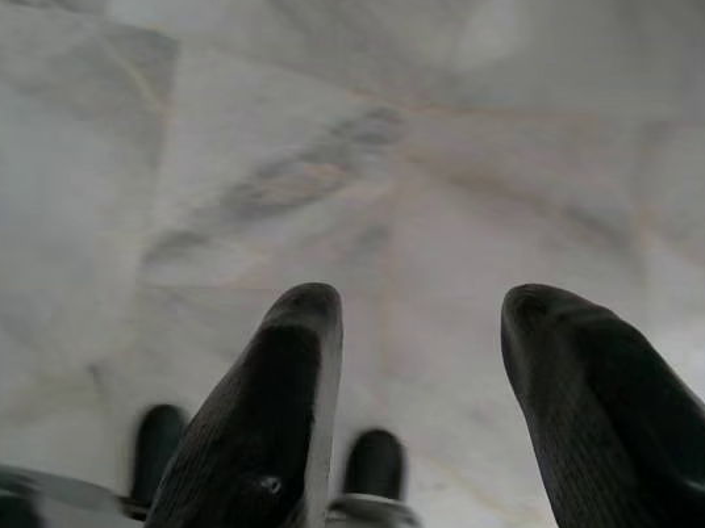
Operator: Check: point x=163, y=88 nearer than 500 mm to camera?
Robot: no
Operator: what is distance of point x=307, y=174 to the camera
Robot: 755 mm
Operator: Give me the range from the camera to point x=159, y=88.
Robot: 838 mm
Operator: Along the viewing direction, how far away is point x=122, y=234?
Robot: 763 mm
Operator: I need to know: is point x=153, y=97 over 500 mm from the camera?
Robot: yes
